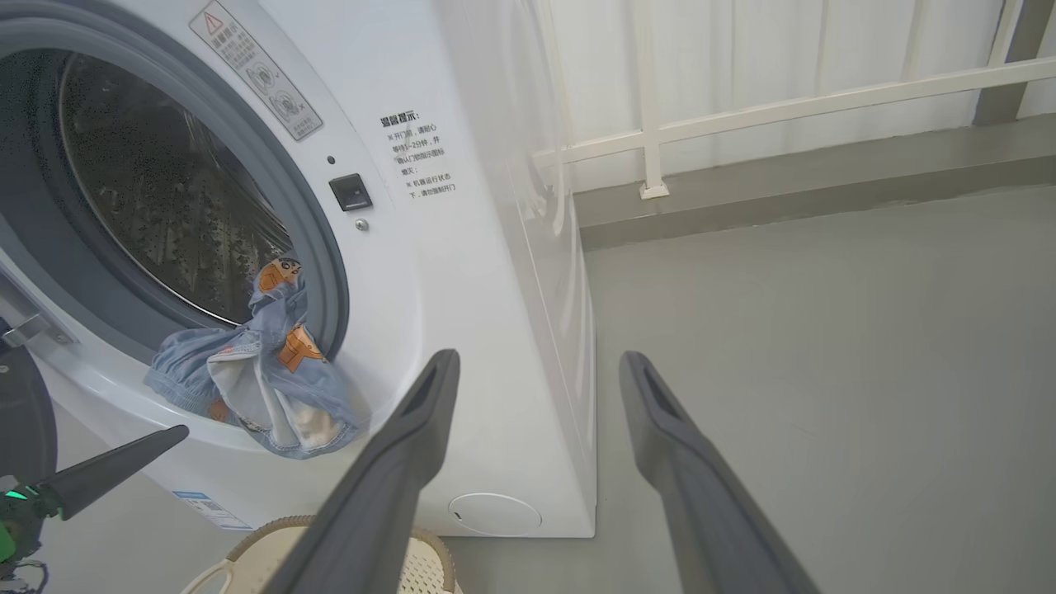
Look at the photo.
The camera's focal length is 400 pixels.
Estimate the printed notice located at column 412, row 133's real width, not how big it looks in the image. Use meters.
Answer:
0.032
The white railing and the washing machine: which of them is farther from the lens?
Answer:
white railing
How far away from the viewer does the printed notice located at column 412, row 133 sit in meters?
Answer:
0.219
